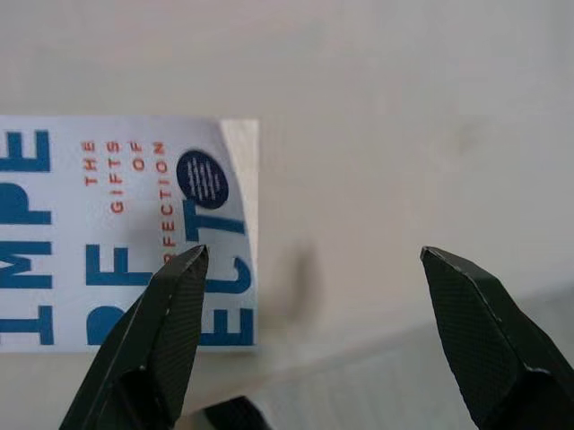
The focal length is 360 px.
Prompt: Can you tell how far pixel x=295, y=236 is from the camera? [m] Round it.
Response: 0.19

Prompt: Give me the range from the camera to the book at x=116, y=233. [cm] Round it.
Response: 16

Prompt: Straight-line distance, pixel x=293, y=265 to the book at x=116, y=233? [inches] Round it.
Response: 3

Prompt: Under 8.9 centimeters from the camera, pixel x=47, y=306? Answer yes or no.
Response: No.

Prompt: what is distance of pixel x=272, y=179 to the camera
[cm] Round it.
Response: 19

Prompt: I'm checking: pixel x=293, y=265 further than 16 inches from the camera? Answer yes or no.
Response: No.

